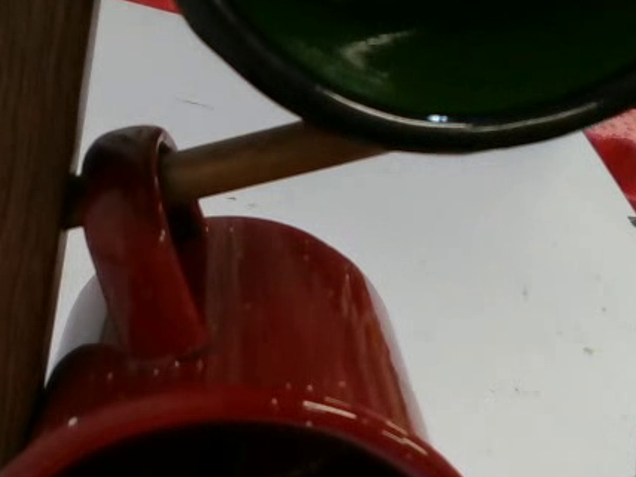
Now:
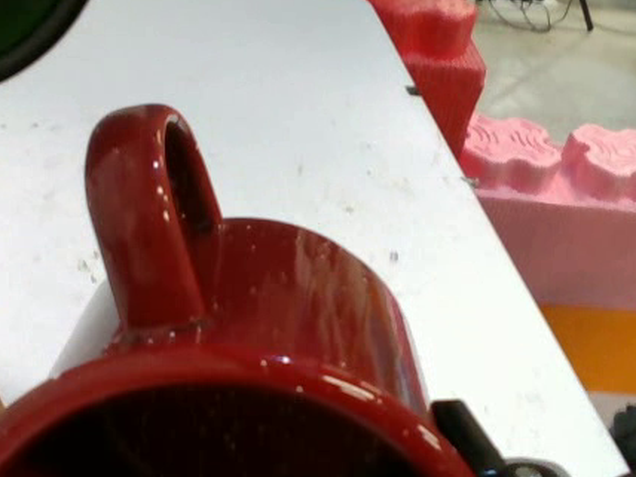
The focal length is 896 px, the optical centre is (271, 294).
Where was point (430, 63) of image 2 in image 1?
hidden
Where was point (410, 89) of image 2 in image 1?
[634, 221]
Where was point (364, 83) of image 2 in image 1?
[583, 207]
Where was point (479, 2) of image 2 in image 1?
hidden
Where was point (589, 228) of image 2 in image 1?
out of view
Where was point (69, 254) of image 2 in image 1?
hidden
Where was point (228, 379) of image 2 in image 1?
moved
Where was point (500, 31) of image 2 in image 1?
hidden
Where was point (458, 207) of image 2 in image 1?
out of view
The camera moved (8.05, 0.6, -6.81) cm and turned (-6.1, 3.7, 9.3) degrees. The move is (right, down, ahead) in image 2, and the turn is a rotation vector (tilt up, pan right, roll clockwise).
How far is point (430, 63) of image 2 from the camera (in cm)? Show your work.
Same point in image 1: hidden, so can't triangulate
Depth ~ 94.0 cm
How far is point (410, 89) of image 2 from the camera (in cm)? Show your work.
Same point in image 1: (634, 221)
Lens distortion: small
Corrected for the turn = (634, 221) rotated by (6.1, -3.7, -9.3) degrees = (550, 74)
Parallax in x = 550 - 410 = 140 px
Pixels from centre = 550 - 271 = 279 px
Depth = (focal length * move right - pixels from centre * move ahead) / parallax = (896 * 8.05 - 279 * (-6.81)) / 140 = (7212.8 - (-1899.99)) / 140 = 9112.79 / 140 = 65.1 cm
